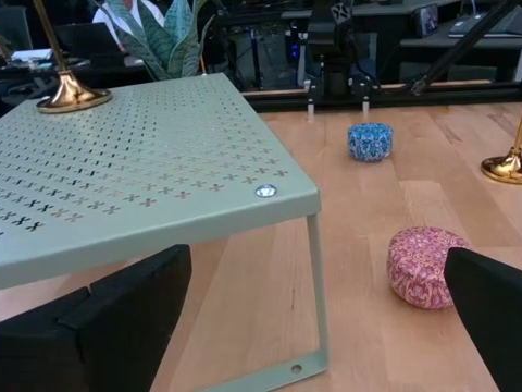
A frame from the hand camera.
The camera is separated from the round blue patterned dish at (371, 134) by 48.6 centimeters.
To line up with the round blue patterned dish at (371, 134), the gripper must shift right.
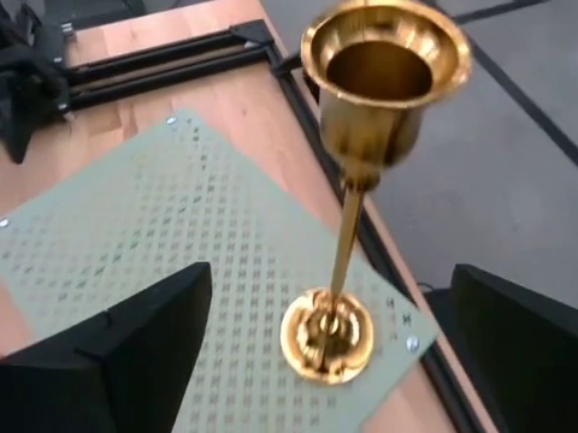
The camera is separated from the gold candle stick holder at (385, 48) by 8.9 centimeters.
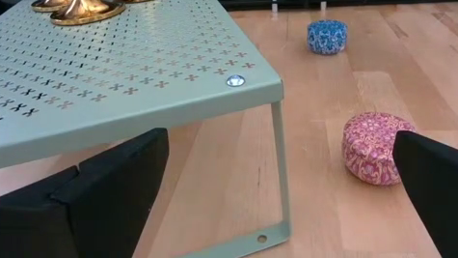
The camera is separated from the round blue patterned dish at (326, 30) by 48.8 centimeters.
